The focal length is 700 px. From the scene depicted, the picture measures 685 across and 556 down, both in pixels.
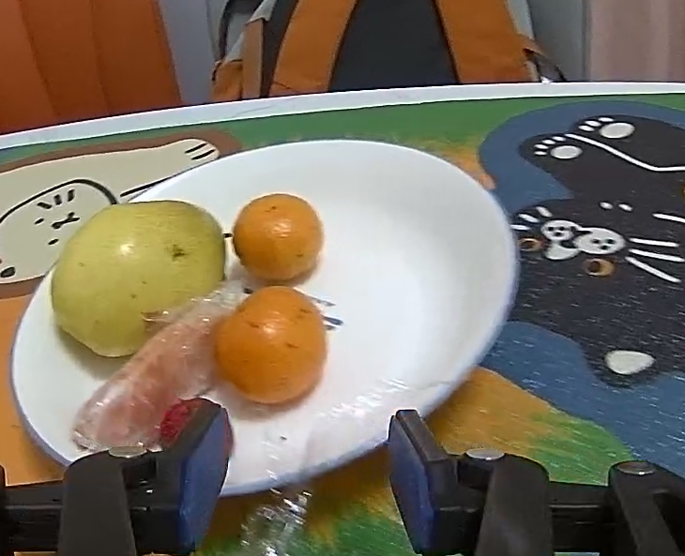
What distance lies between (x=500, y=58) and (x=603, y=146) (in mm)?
300

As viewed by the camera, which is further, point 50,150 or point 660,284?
point 50,150

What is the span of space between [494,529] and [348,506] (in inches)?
6.22

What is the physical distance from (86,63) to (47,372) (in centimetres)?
90.3

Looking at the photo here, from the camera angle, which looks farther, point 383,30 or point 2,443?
point 383,30

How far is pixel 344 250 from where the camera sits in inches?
12.62

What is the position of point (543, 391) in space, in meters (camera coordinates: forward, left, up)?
(0.249, -0.074, -0.042)

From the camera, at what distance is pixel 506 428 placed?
239 mm

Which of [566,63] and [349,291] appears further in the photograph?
[566,63]

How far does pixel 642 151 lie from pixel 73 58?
3.101 ft

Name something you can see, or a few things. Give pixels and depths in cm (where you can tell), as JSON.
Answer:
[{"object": "white plate", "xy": [427, 235], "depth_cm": 29.8}, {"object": "small red fruit", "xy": [177, 416]}]

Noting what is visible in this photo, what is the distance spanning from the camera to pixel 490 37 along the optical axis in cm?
63.5

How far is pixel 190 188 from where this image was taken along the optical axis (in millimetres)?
344

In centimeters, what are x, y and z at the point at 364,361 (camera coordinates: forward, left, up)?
(26.9, -0.9, -3.2)

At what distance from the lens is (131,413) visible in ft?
0.740

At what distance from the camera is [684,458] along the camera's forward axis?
211mm

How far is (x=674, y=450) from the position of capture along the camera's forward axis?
8.44 inches

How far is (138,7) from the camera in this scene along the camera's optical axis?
962 millimetres
